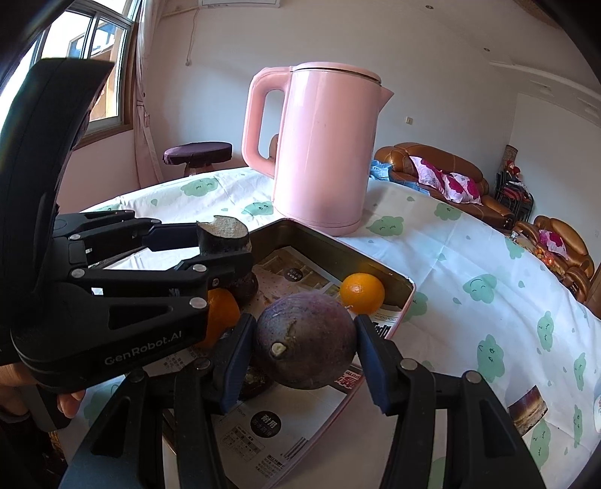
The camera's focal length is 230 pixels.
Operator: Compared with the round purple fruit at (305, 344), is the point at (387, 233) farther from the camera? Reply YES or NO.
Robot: YES.
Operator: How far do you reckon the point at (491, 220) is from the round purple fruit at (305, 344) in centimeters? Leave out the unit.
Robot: 304.0
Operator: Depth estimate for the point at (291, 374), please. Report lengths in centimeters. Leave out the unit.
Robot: 8.9
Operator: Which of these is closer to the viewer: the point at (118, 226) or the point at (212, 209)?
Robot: point at (118, 226)
